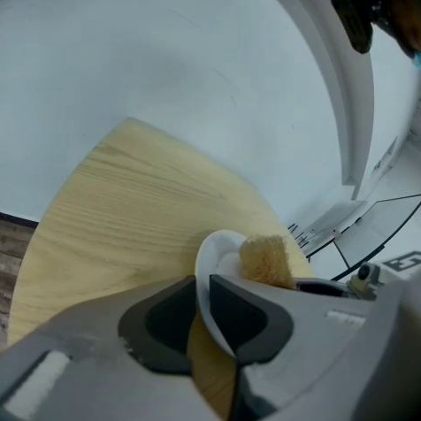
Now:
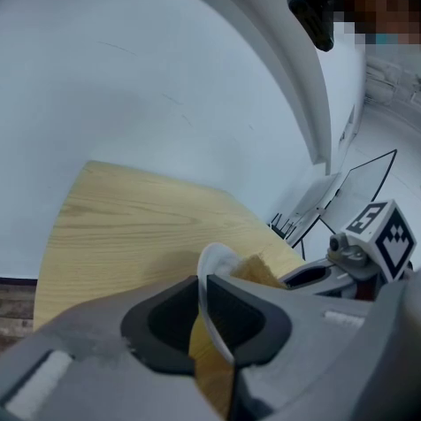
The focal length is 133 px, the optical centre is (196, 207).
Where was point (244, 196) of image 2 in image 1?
[268, 195]
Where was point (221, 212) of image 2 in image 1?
[247, 199]
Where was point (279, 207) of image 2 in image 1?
[298, 217]
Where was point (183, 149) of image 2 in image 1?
[223, 128]
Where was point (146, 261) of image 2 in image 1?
[171, 214]
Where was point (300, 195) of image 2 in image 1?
[321, 211]
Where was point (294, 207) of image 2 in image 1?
[311, 222]
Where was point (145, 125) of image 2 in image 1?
[192, 95]
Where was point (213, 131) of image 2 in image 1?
[256, 118]
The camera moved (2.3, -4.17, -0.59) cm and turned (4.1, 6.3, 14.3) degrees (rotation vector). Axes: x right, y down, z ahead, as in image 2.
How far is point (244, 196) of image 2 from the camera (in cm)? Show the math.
Match in image 1: (268, 195)
Lens distortion: too large to triangulate
Depth ≈ 69.4 cm
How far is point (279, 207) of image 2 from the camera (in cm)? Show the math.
Match in image 1: (298, 217)
Lens distortion: too large to triangulate
Depth ≈ 99.5 cm
